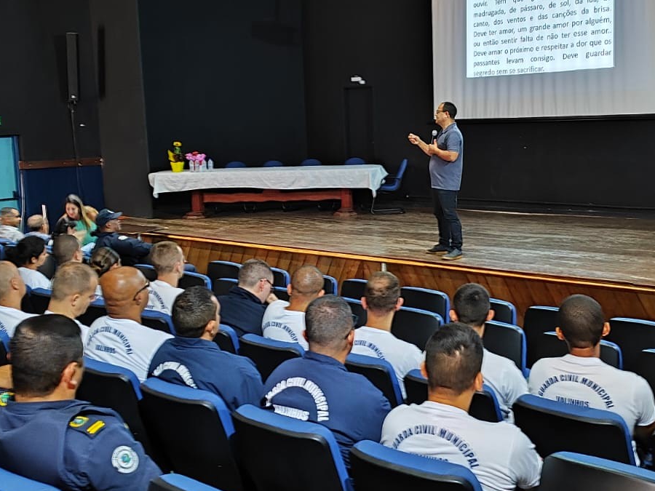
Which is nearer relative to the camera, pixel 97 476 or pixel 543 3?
pixel 97 476

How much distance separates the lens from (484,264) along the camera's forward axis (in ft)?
21.3

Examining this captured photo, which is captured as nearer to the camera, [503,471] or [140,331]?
[503,471]

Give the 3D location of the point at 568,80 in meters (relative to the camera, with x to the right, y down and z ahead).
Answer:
(3.03, -2.08, 9.80)

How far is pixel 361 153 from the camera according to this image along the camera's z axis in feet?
41.6

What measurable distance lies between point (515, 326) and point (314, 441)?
1.97m

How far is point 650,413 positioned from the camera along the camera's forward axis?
9.00 feet

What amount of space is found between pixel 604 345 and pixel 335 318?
147 cm

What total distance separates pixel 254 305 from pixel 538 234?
16.0 ft

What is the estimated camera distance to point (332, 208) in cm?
1199

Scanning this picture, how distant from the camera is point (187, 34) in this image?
1201cm

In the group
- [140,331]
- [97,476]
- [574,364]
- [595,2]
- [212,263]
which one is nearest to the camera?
[97,476]

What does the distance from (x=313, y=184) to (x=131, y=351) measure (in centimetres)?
790

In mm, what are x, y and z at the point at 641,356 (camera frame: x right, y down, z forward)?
(1339, 476, 3314)

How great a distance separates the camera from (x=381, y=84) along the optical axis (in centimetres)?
1228

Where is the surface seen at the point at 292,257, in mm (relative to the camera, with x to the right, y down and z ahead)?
(-336, 112, 7810)

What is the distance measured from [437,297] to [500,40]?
6.33 metres

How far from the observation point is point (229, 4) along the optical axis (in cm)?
1237

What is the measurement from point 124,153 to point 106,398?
31.5 ft

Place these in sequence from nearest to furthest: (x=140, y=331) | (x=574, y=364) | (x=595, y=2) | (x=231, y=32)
(x=574, y=364)
(x=140, y=331)
(x=595, y=2)
(x=231, y=32)

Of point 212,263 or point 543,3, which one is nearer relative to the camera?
point 212,263

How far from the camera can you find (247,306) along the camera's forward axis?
4237mm

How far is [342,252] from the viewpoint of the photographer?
737 centimetres
